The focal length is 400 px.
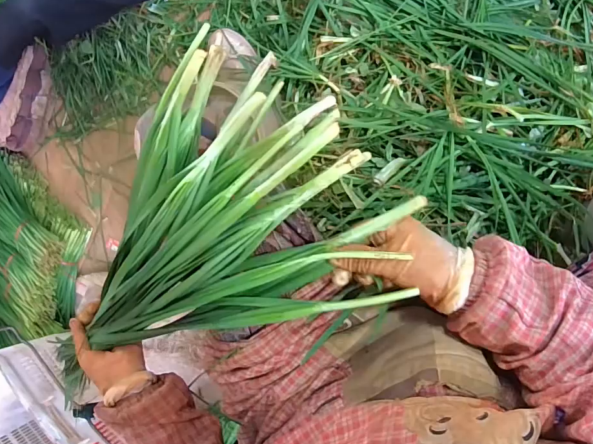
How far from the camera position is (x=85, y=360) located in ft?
1.176

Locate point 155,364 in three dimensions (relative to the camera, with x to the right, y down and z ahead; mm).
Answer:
(-339, 353, 880)

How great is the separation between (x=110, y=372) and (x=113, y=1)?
2.139ft

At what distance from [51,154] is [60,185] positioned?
8.8 centimetres

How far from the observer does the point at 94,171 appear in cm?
84.9

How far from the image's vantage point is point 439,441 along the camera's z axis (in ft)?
0.690

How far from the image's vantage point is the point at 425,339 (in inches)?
12.57

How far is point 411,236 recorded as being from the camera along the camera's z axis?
11.67 inches

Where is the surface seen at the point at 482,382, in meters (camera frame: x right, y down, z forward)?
(0.155, 0.140, 0.291)

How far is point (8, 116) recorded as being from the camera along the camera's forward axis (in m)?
0.717

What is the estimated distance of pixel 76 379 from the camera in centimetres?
42.5

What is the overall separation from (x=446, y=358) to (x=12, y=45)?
0.836 meters

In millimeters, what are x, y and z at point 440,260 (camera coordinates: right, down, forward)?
(107, 31, 282)

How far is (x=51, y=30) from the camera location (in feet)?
1.877

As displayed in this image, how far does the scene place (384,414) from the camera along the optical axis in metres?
0.263
